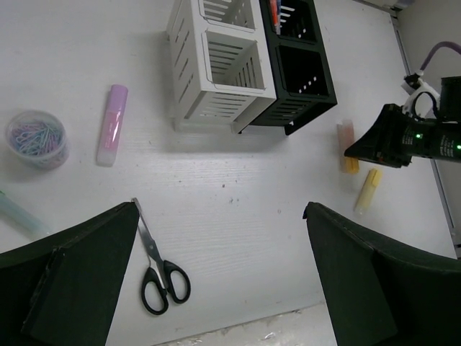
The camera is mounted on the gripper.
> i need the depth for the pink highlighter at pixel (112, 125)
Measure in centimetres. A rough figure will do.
39 centimetres
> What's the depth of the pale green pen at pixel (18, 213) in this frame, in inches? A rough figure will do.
13 inches
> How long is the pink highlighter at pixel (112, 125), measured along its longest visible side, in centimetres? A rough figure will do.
12 centimetres
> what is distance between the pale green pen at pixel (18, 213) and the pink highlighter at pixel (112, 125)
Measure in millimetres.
157 millimetres
